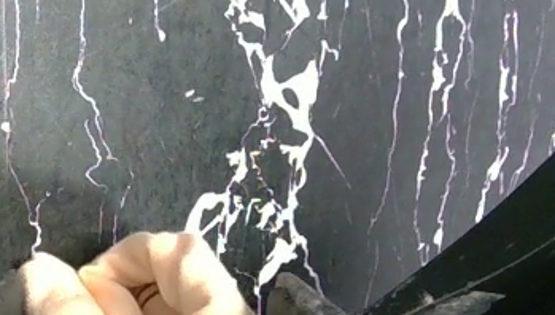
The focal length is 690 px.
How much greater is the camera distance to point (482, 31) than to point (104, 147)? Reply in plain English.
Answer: 154 mm, approximately.
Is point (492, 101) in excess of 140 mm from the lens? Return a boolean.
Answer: true
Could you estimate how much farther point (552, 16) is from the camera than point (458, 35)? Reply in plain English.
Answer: I'd say 79 mm.
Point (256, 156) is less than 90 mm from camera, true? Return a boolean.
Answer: false
